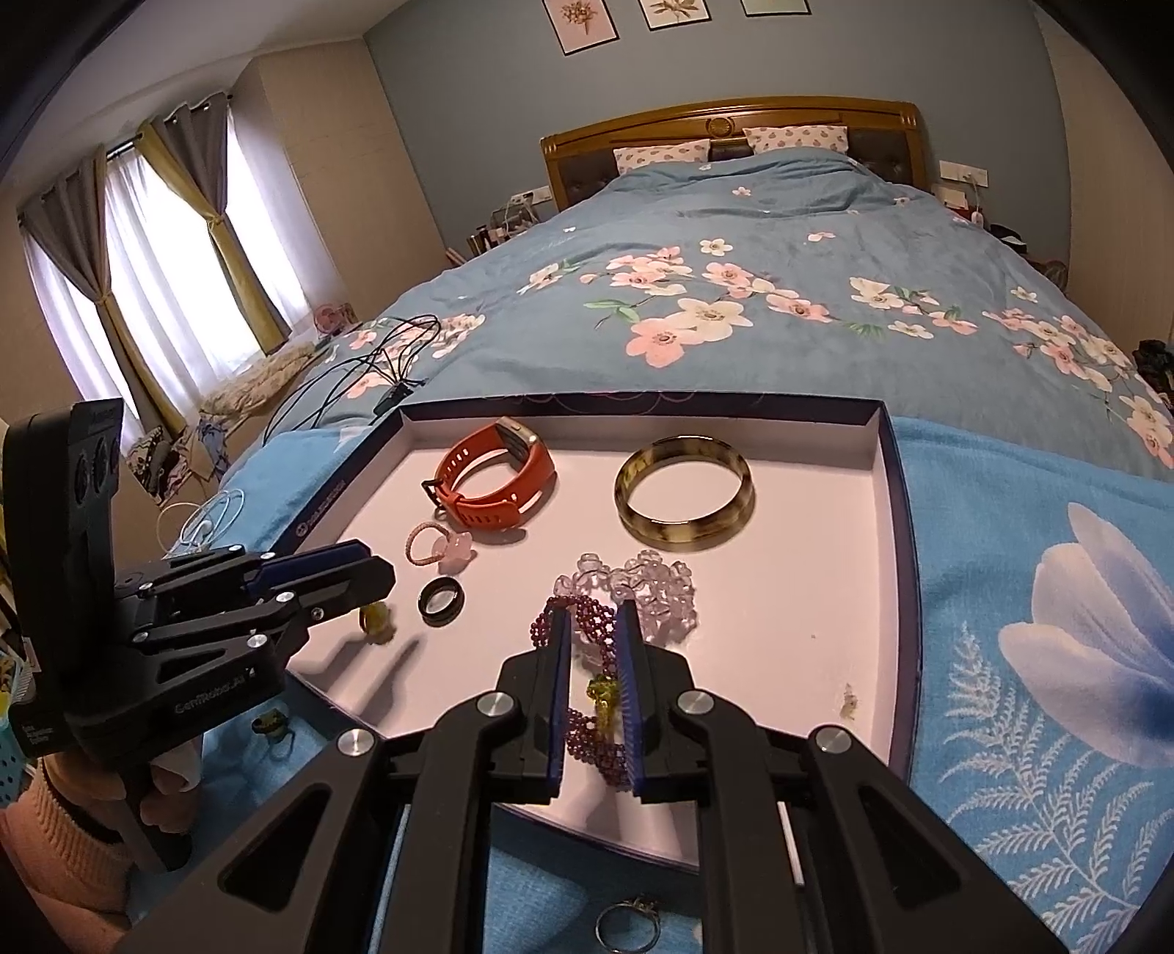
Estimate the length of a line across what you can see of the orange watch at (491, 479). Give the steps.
Actual size ~ 5.9 cm
Edges: (456, 519), (533, 432)
Size in pixels = sqrt((533 - 456)**2 + (519 - 432)**2) = 116 px
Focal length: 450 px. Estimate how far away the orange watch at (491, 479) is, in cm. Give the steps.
Distance from the camera = focal length * actual size / size in pixels = 450 * 5.9 / 116 = 22.9 cm
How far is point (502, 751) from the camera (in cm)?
7.0
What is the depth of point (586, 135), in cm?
163.6
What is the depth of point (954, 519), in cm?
14.5
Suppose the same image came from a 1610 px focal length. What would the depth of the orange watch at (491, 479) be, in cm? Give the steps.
Distance from the camera = focal length * actual size / size in pixels = 1610 * 5.9 / 116 = 81.9 cm
